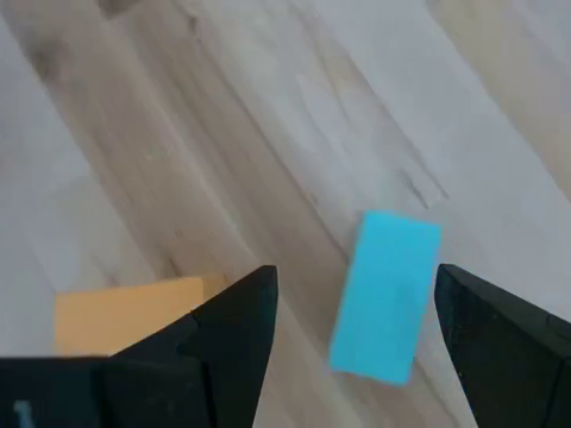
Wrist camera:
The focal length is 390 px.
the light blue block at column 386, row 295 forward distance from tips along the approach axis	27 millimetres
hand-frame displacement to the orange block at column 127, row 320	left by 84 millimetres, down by 32 millimetres, forward by 27 millimetres
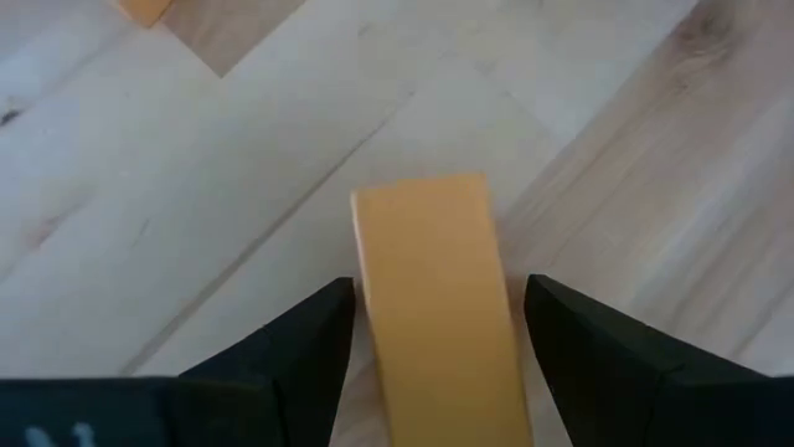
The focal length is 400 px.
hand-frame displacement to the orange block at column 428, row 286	left by 5 millimetres, up by 12 millimetres, back by 17 millimetres
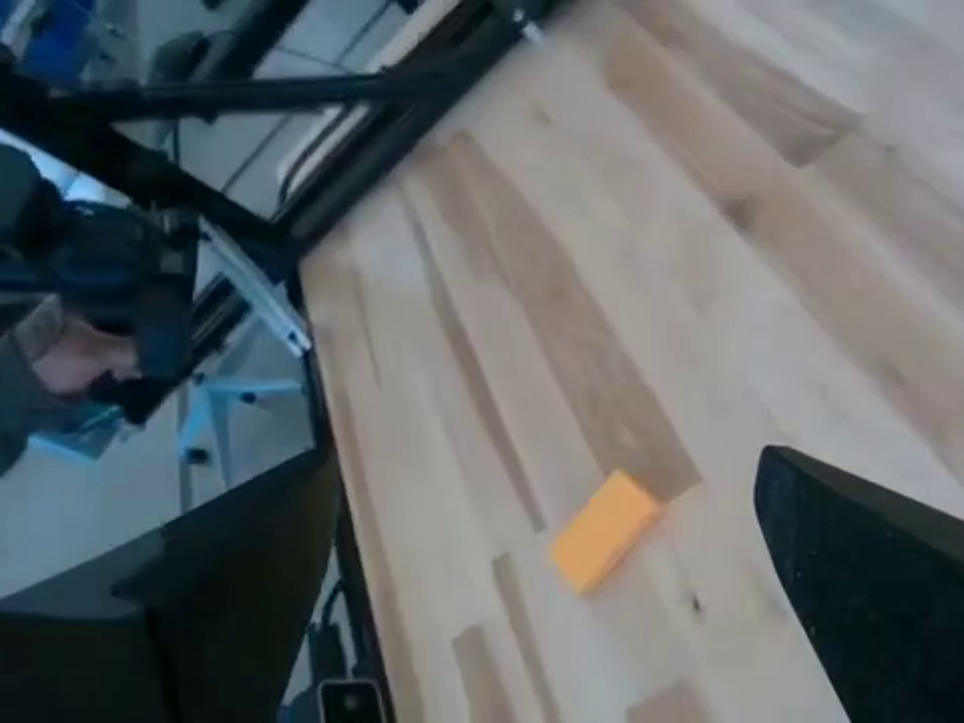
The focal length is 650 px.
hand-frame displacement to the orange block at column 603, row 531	right by 47 millimetres, down by 139 millimetres, forward by 185 millimetres
